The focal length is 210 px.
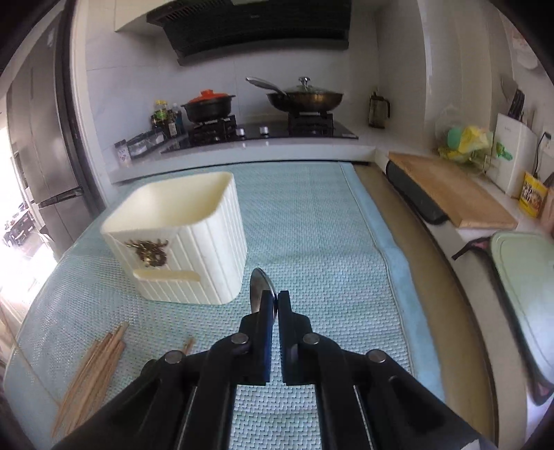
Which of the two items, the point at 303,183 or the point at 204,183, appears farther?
the point at 303,183

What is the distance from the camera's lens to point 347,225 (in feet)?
1.188

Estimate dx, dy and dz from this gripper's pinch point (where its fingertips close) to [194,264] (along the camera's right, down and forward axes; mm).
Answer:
(-82, -11, 75)

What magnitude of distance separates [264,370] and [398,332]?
0.209 m

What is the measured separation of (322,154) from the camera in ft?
1.935

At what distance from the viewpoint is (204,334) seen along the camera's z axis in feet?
0.725

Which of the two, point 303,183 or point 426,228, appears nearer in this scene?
point 426,228

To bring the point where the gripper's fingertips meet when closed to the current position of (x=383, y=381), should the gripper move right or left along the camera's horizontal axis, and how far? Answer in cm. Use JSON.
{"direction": "right", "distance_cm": 3.5}

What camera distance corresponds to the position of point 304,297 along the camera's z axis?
25.6 cm

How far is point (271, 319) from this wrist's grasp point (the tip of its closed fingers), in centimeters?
3.4

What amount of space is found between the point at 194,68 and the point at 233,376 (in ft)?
4.367

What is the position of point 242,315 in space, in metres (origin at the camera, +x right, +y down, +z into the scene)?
(-0.037, 0.090, 0.239)

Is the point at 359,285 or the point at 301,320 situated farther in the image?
the point at 359,285

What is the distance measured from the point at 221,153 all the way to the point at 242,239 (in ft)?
1.439

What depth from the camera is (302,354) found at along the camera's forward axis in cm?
7.4

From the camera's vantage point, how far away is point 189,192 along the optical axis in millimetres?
283

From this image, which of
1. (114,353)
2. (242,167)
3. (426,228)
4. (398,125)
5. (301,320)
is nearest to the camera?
(301,320)

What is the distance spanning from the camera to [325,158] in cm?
59.7

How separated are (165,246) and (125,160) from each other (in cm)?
80.1

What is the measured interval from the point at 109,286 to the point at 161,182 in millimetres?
204

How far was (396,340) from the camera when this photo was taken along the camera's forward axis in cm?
19.1

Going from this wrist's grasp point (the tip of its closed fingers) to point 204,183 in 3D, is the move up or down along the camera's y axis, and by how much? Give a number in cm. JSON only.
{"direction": "up", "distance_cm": 11.3}

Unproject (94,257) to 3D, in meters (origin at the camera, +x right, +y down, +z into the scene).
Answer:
(-0.397, 0.039, 0.344)

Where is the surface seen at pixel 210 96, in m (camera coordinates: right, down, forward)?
(-0.268, -0.604, 0.718)

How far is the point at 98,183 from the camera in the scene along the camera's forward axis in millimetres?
628

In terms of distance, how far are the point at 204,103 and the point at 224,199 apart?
744mm

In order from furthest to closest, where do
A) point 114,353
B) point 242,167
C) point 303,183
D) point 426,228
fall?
point 242,167, point 303,183, point 426,228, point 114,353
